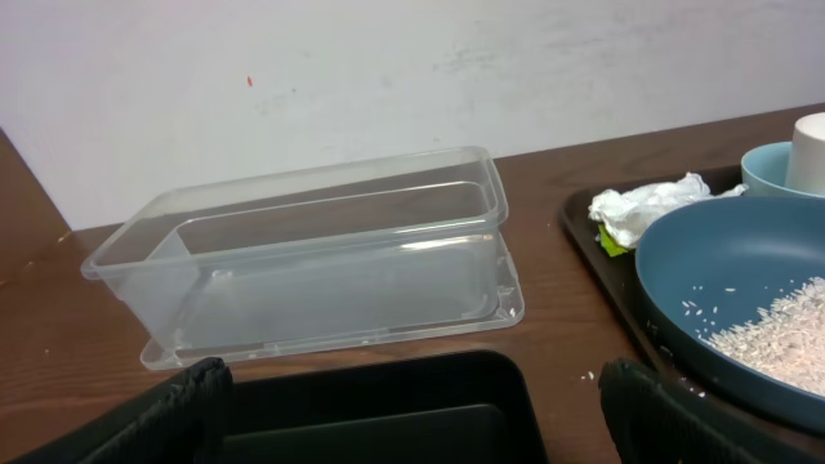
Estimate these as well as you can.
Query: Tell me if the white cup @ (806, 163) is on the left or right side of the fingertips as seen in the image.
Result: right
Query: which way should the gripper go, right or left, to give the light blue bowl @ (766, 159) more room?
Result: left
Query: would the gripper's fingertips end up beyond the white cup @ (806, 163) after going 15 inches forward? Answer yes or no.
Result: yes
